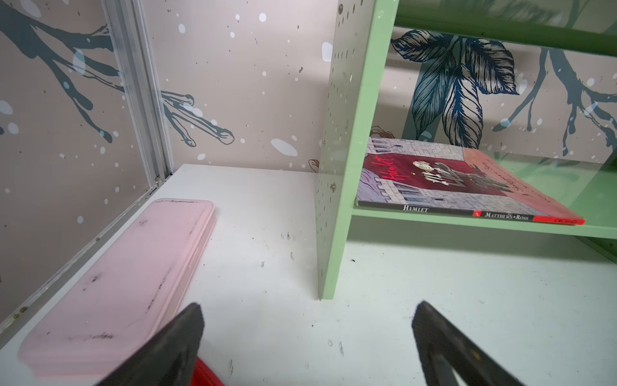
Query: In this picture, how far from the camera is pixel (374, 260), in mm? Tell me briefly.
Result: The estimated depth of pixel (374, 260) from the camera is 302 mm.
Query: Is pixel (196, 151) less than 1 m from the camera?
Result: yes
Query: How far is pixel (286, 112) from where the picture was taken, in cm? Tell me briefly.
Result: The distance from the camera to pixel (286, 112) is 47.2 cm.
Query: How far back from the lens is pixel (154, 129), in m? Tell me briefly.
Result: Looking through the camera, pixel (154, 129) is about 0.432 m away.
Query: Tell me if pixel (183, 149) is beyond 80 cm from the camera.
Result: no
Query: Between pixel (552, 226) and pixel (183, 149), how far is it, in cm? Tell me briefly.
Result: Going straight from pixel (183, 149) to pixel (552, 226) covers 58.2 cm.
